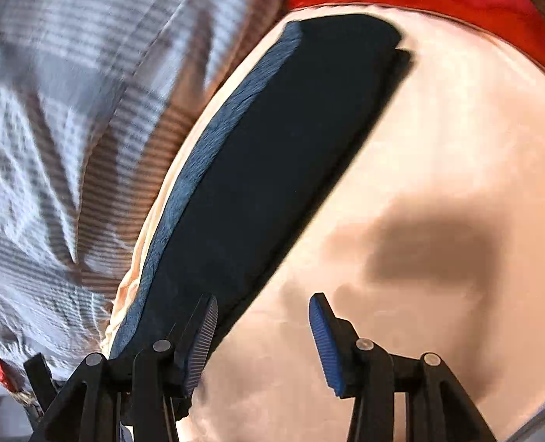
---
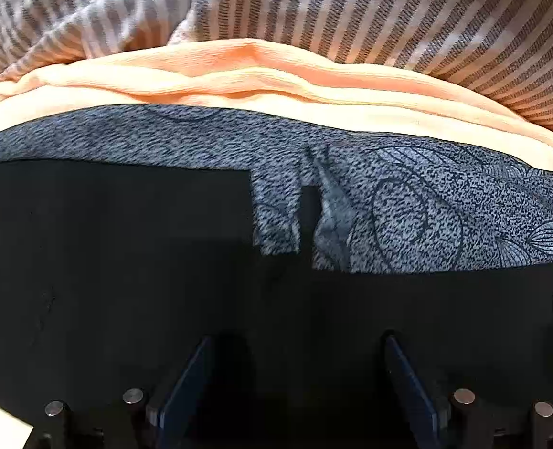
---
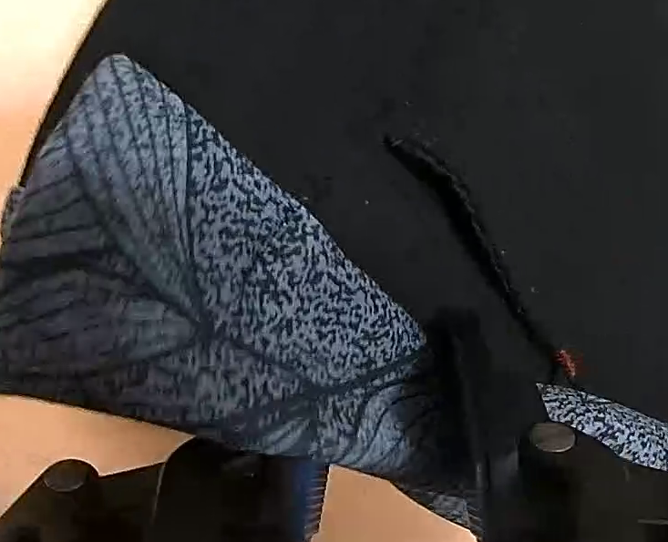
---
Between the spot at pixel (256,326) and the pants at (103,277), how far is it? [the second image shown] 8.1 cm.
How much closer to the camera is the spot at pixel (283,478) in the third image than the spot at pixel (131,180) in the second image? 6.4 cm.
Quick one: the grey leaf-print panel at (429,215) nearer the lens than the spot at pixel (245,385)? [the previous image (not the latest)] No.
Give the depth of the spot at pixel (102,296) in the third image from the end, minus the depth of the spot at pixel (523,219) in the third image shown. 28.1 cm.
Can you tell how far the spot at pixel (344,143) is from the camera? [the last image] 12.9 cm.
